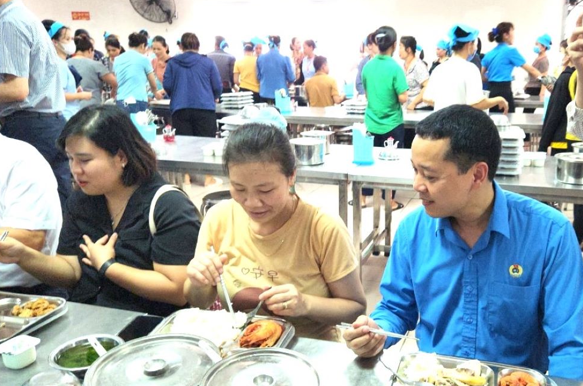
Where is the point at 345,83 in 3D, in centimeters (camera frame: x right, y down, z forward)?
(80, -162, 765)

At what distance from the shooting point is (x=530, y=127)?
179 inches

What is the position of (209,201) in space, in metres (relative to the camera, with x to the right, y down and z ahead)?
(-0.54, 0.05, 3.41)

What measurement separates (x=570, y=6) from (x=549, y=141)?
5.94m

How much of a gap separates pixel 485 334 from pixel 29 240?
1557 millimetres

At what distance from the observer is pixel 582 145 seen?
2898 millimetres

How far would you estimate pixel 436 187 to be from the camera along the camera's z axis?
4.60 ft

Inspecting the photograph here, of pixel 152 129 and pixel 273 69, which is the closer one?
pixel 152 129

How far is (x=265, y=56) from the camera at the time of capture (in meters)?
6.77

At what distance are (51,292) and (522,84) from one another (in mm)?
8511

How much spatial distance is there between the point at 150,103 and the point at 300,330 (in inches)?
221

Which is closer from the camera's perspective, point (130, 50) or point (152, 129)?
point (152, 129)

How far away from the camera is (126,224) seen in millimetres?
1838

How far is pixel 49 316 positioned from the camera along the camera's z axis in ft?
4.78

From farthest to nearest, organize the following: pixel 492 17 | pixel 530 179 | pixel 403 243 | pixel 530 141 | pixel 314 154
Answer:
pixel 492 17
pixel 530 141
pixel 314 154
pixel 530 179
pixel 403 243

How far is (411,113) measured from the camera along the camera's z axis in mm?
5381

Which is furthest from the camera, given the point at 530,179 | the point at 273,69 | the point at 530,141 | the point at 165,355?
the point at 273,69

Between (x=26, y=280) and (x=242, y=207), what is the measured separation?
0.92 meters

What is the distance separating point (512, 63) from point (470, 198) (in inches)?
208

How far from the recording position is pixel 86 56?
20.4 feet

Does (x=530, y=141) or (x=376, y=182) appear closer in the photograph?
(x=376, y=182)

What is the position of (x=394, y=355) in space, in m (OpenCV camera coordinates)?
(0.25, 0.40, 1.27)

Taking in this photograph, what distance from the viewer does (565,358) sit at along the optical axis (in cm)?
129
